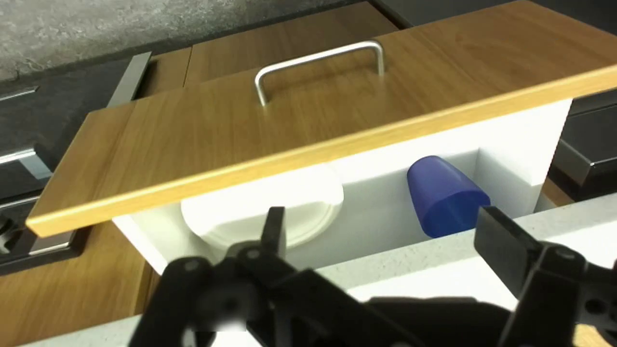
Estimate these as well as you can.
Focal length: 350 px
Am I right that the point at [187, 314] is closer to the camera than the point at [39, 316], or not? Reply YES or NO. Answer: YES
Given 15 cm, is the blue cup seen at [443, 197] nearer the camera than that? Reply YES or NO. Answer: NO
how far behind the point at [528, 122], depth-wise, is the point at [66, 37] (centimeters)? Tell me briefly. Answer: Roughly 60.1 cm.
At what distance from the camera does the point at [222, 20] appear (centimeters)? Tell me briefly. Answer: 97.8 cm, roughly.
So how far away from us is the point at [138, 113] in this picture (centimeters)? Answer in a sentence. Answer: I'd estimate 31.5 cm.
